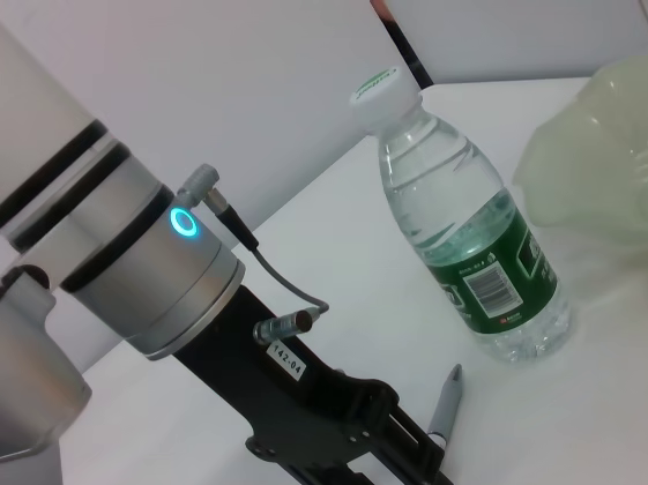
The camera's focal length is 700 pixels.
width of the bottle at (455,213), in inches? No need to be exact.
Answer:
approximately 2 in
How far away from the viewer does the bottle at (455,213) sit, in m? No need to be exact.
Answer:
approximately 0.35 m
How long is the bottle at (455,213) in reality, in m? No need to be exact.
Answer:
approximately 0.18 m
